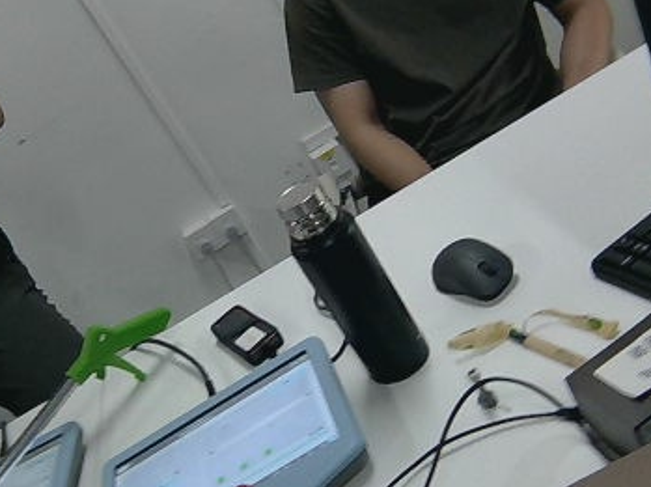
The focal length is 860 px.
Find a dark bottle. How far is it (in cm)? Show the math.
Location: (331, 250)
Endpoints: (292, 186), (409, 375)
Size in the image = √((409 - 292)² + (375 - 186)²) = 222 px
True size ≈ 23.1 cm
Depth = focal length × true size / size in the image = 860 × 23.1 / 222 = 89.5 cm
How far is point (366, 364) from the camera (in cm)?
89.4
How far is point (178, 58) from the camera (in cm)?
229.9
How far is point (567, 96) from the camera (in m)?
1.15
